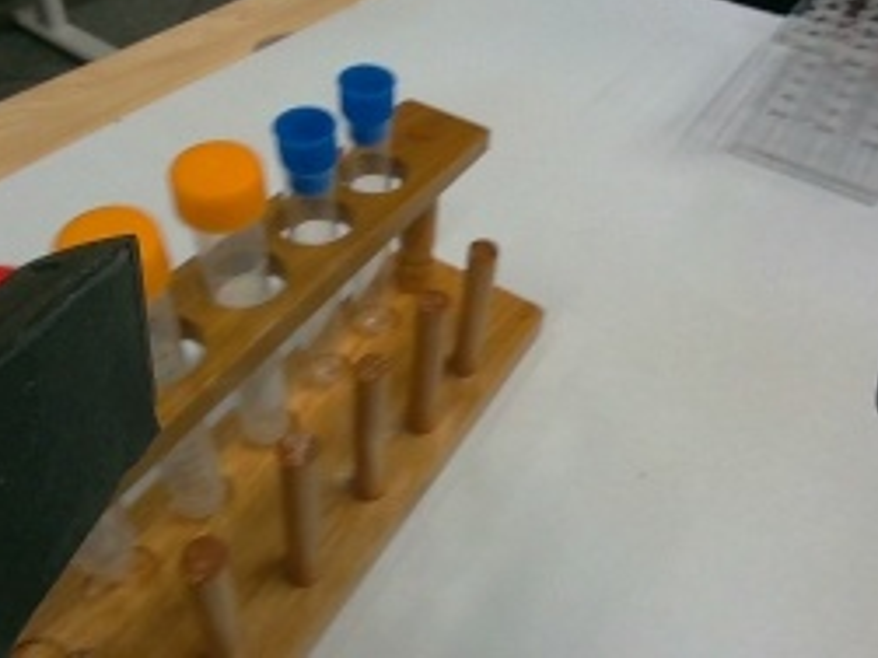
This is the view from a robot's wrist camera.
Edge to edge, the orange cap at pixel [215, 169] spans 1.9 centimetres.
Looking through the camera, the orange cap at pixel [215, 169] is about 16.8 centimetres away.
